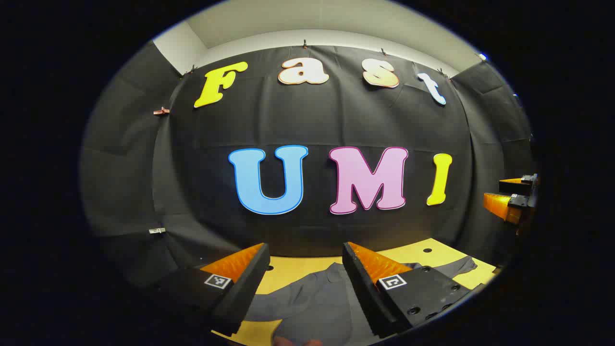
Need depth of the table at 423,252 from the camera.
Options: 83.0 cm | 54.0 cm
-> 54.0 cm
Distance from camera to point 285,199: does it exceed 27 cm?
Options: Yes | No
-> Yes
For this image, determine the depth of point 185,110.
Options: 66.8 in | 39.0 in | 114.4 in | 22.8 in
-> 22.8 in
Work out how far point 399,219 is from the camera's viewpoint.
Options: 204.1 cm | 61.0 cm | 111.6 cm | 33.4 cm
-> 61.0 cm
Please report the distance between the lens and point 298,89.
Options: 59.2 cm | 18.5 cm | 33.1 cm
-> 59.2 cm
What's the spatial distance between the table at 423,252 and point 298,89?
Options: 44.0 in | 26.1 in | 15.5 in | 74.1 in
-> 44.0 in
